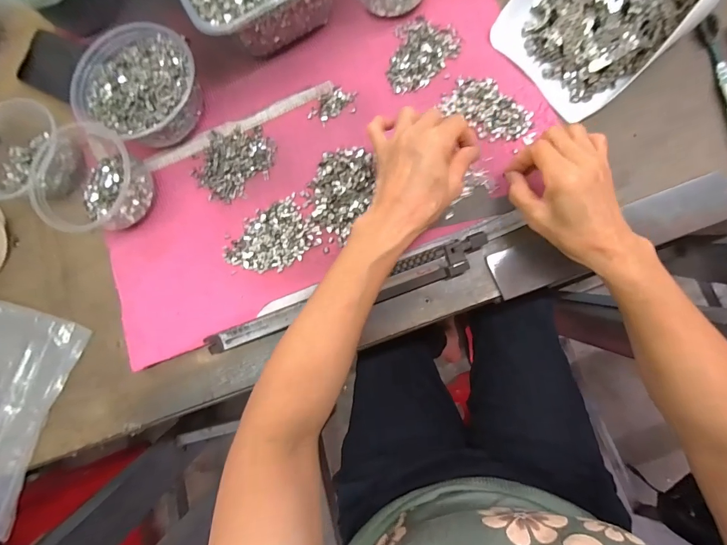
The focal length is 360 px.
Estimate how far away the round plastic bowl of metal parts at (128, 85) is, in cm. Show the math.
Endpoints: (69, 93), (202, 94)
Physical span ≈ 15.1 cm
Span in the image = √((202 - 69)² + (94 - 93)²) = 133 px
Depth = focal length × physical span / span in the image = 360 × 15.1 / 133 = 40.9 cm
